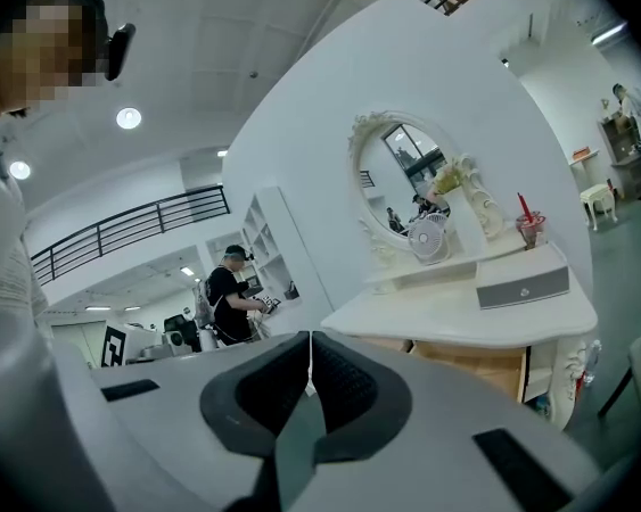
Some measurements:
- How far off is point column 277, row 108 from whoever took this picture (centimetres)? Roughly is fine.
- Approximately 116 centimetres
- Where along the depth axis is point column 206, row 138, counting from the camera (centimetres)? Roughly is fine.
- Approximately 338 centimetres
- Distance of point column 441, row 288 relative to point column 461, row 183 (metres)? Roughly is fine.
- Approximately 0.40 metres
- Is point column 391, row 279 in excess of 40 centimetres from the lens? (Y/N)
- Y
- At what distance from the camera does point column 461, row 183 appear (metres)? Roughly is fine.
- Approximately 0.47 metres
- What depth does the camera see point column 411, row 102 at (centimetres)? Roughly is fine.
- Approximately 52 centimetres
